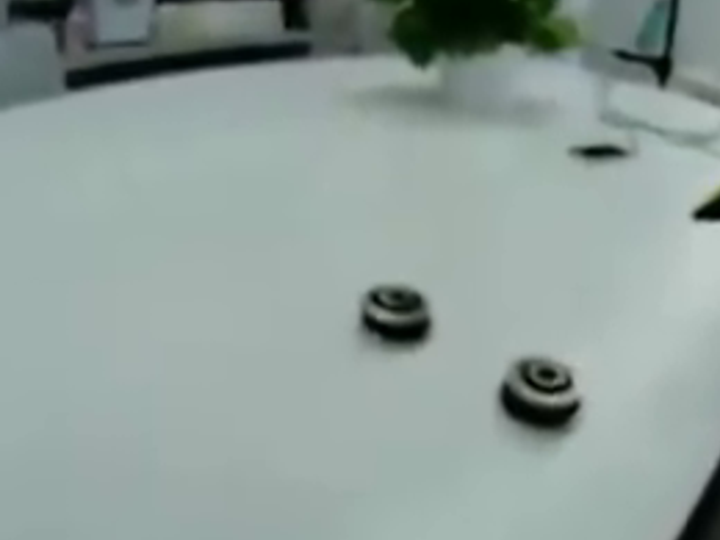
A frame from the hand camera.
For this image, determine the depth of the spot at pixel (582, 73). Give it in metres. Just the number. 1.752
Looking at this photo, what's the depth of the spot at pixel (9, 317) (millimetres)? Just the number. 345
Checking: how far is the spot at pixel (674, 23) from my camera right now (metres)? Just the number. 1.900
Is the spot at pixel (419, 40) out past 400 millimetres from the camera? Yep.
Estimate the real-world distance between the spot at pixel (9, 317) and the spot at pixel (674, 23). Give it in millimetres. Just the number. 2338
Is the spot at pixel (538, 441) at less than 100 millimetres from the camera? Nope.
